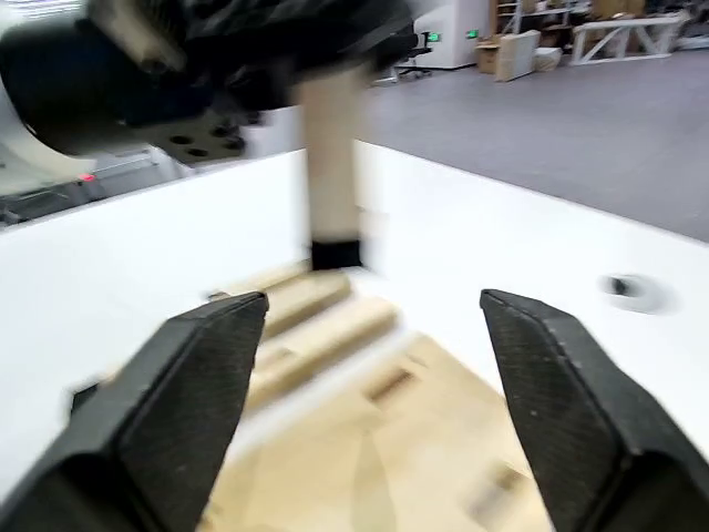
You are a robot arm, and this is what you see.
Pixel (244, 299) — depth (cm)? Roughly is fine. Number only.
9
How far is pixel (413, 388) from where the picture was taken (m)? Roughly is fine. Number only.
0.23
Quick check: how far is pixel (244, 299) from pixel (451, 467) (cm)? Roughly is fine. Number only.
16
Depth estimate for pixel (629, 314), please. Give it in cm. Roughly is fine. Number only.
30
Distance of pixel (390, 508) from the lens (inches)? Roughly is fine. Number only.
7
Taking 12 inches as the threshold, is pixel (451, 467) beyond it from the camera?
Nope
